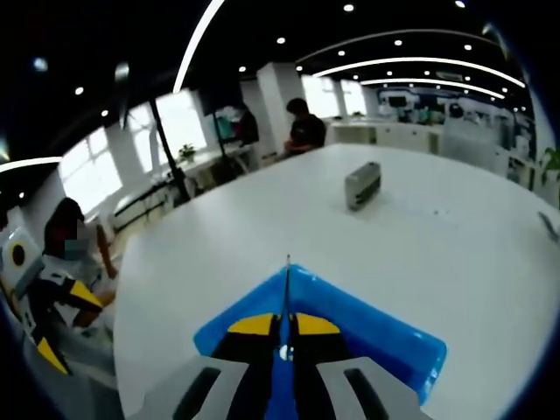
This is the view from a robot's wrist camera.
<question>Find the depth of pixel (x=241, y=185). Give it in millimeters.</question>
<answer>641</answer>
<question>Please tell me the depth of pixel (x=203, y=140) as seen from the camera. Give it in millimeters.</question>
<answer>3552</answer>
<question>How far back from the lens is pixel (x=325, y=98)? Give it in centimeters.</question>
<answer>437.7</answer>
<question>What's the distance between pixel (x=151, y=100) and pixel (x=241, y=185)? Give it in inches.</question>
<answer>24.6</answer>
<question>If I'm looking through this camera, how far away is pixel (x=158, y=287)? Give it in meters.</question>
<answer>0.262</answer>
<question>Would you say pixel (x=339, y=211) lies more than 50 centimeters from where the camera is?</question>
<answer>no</answer>
